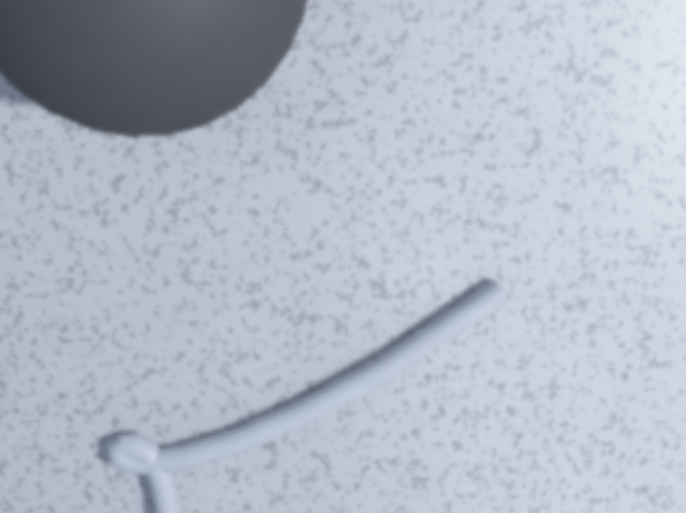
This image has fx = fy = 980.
### In this picture, how far from the camera is the spot at (391, 238)? Use a full sentence.
The depth of the spot at (391, 238) is 23.8cm.

### The spot at (401, 156) is how far from the camera? Use a full sentence.
In camera coordinates, the spot at (401, 156) has a depth of 23.3cm.

### Distance of the spot at (341, 71) from the lens? Use a full sentence.
The spot at (341, 71) lies at roughly 22.7cm from the camera.

### How far would I have to move to get from the spot at (401, 156) to the spot at (341, 71) in a straight line? Use a full sentence.
As the crow flies, the spot at (401, 156) to the spot at (341, 71) is 2.4cm.

### Is the spot at (557, 206) farther from the camera than the spot at (18, 28)? (yes/no)
yes

### is the camera less than 19cm away from the spot at (396, 506)
(yes/no)
no

### Can you tell how far the spot at (602, 43) is from the camera? Use a full sentence.
In this image, the depth of the spot at (602, 43) is roughly 22.6cm.

